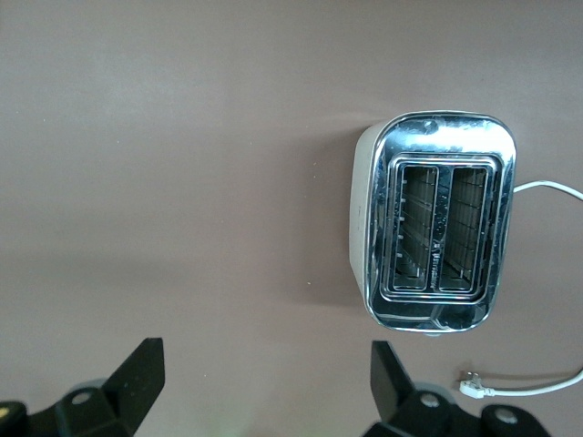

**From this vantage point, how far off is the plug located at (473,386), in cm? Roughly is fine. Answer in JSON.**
{"result_cm": 60}

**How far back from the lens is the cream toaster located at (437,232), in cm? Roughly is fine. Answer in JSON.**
{"result_cm": 38}

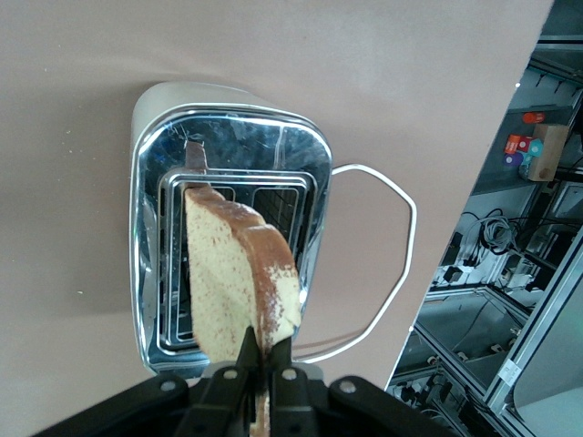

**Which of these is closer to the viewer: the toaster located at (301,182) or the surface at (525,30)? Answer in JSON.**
{"result": "toaster located at (301,182)"}

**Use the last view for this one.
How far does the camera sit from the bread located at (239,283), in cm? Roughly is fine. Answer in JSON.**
{"result_cm": 16}

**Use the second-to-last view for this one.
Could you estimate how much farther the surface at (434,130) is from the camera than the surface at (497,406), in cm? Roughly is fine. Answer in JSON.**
{"result_cm": 26}

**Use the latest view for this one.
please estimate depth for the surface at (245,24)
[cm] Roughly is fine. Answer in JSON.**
{"result_cm": 38}

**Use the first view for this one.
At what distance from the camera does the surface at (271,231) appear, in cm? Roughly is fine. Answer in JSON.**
{"result_cm": 58}

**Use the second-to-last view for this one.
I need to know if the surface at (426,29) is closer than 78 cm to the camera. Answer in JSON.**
{"result": true}

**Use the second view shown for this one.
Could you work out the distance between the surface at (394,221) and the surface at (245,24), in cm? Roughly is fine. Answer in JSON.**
{"result_cm": 38}

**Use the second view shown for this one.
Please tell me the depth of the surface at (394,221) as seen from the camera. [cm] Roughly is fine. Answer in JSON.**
{"result_cm": 60}

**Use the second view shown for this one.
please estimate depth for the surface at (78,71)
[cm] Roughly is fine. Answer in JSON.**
{"result_cm": 34}

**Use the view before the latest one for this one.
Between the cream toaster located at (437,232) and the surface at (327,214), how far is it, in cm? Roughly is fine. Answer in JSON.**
{"result_cm": 21}

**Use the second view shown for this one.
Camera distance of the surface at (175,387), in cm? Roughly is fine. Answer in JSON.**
{"result_cm": 11}

